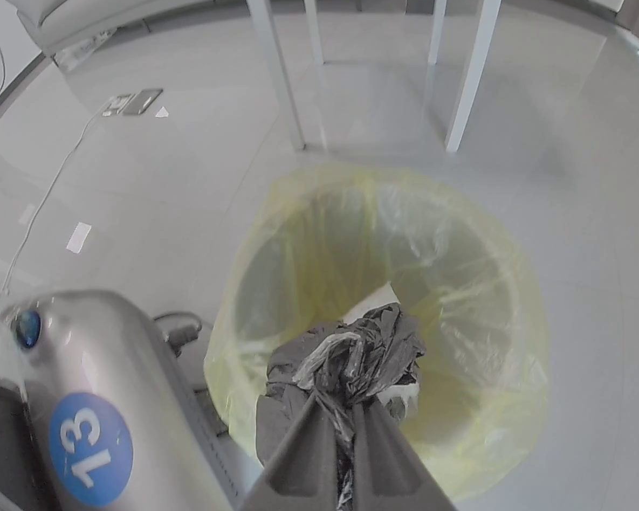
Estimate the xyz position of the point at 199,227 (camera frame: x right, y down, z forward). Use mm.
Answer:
(-241, -54, 542)

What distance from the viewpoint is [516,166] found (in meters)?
0.493

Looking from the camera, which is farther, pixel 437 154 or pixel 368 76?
pixel 368 76

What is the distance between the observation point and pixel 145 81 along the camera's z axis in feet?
2.968

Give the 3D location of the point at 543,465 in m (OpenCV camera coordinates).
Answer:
(0.323, 0.318, 0.278)

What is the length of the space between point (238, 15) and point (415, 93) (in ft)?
3.464

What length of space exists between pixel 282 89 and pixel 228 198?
0.789 ft

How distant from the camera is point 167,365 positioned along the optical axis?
0.240 metres

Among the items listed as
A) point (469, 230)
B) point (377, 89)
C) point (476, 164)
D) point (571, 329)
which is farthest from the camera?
point (377, 89)

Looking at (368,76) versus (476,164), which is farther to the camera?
(368,76)

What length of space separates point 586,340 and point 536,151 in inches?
16.54

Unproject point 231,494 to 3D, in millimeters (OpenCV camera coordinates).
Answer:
(-80, 207, 196)

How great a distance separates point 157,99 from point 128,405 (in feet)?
3.222

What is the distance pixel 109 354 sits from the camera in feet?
0.688

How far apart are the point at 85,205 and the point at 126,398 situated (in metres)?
0.711

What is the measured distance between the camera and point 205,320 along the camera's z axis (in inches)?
18.03

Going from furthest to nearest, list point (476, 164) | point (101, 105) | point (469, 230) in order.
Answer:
1. point (101, 105)
2. point (476, 164)
3. point (469, 230)

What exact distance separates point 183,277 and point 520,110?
875 millimetres

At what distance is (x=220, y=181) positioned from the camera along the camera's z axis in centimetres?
58.7

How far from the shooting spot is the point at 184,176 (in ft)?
2.016

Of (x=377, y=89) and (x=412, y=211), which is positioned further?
(x=377, y=89)

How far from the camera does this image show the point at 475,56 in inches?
13.55

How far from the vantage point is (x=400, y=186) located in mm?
228
